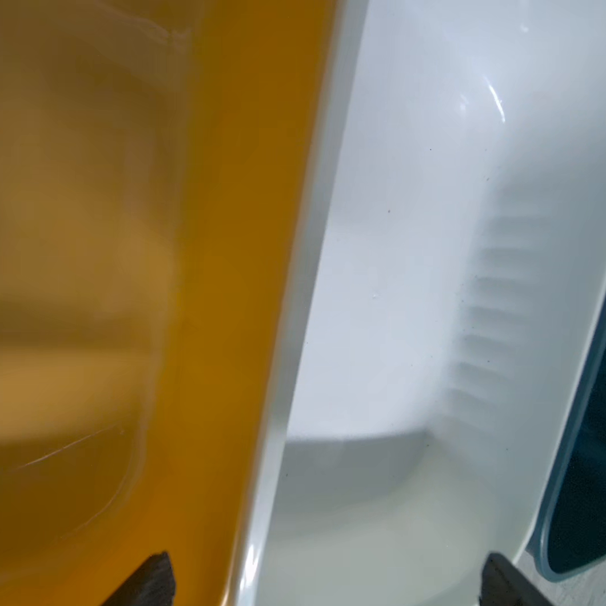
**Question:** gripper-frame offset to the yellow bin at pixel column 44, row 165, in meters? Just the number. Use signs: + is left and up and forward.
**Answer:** [0.080, 0.083, 0.057]

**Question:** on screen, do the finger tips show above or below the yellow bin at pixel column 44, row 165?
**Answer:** Below

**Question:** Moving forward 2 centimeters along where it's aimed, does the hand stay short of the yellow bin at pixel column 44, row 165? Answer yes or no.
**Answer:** Yes

